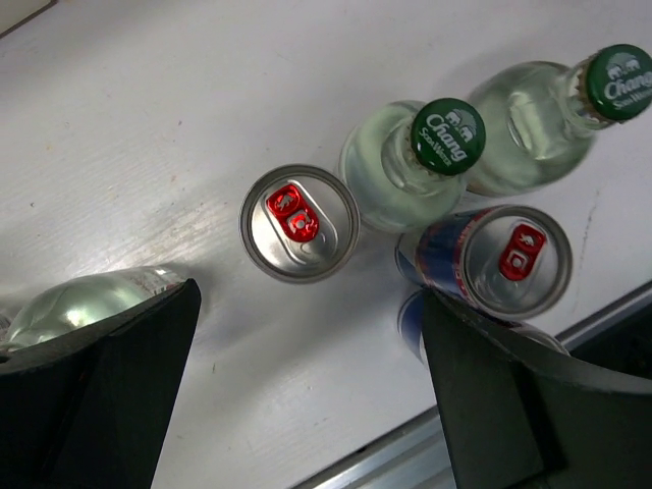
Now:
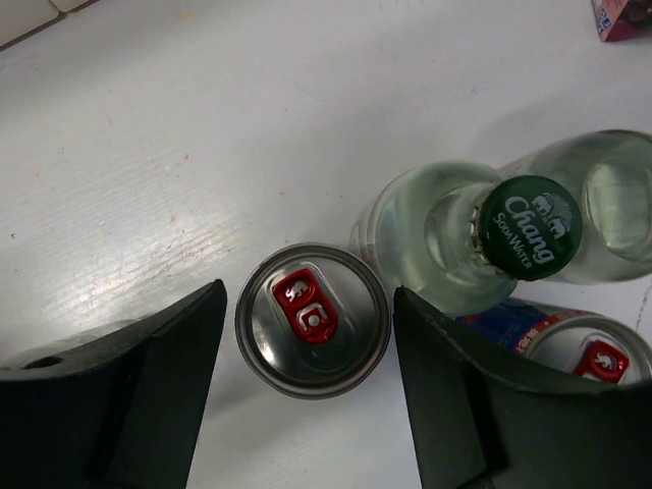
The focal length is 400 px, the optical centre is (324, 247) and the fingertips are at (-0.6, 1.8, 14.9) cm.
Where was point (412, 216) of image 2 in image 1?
[370, 147]
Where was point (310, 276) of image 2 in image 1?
[295, 190]
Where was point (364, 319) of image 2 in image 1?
[339, 221]
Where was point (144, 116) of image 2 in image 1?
[138, 89]
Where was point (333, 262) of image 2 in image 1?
[312, 178]
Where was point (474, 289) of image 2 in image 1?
[423, 200]
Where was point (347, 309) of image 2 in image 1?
[326, 214]
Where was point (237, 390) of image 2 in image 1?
[240, 325]
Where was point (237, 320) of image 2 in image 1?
[241, 226]
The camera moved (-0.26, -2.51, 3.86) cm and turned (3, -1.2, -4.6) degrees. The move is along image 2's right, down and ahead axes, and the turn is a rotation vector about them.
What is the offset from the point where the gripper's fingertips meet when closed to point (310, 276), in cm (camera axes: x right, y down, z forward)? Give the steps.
Match in image 1: (295, 190)
Lens distortion: small
Without the rotation = (295, 190) rotated by (-3, 1.2, 4.6) degrees = (307, 209)
Parallax in y = 209 − 276 = -67 px
Pixels from centre = 209 − 247 = -38 px
Depth = (focal length × move down − pixels from centre × move ahead) ÷ parallax = (400 × (-2.51) − (-38) × 3.86) ÷ (-67) = (-1004 − (-146.68)) ÷ (-67) = -857.32 ÷ (-67) = 12.8 cm
Right of the camera = (x − centre x) × depth ÷ focal length = (310 − 324) × 12.8 ÷ 400 = -0.4 cm
Down from the camera = (y − centre y) × depth ÷ focal length = (276 − 247) × 12.8 ÷ 400 = 0.9 cm
Offset = (right, down, depth) − fingertips = (-0.4, 0.9, 12.8) − (-0.6, 1.8, 14.9) = (0.2, -0.9, -2.1) cm
Would closing now pinch that exact spot? no
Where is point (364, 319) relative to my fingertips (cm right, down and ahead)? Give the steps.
Match in image 1: (339, 221)
Lens distortion: small
Without the rotation = (339, 221) rotated by (-3, 1.2, 4.6) degrees = (349, 244)
Parallax in y = 244 − 319 = -75 px
Pixels from centre = 244 − 247 = -3 px
Depth = (focal length × move down − pixels from centre × move ahead) ÷ parallax = (400 × (-2.51) − (-3) × 3.86) ÷ (-75) = (-1004 − (-11.58)) ÷ (-75) = -992.42 ÷ (-75) = 13.2 cm
Right of the camera = (x − centre x) × depth ÷ focal length = (364 − 324) × 13.2 ÷ 400 = 1.3 cm
Down from the camera = (y − centre y) × depth ÷ focal length = (319 − 247) × 13.2 ÷ 400 = 2.4 cm
Offset = (right, down, depth) − fingertips = (1.3, 2.4, 13.2) − (-0.6, 1.8, 14.9) = (1.9, 0.6, -1.7) cm
Would closing now pinch that exact spot? yes
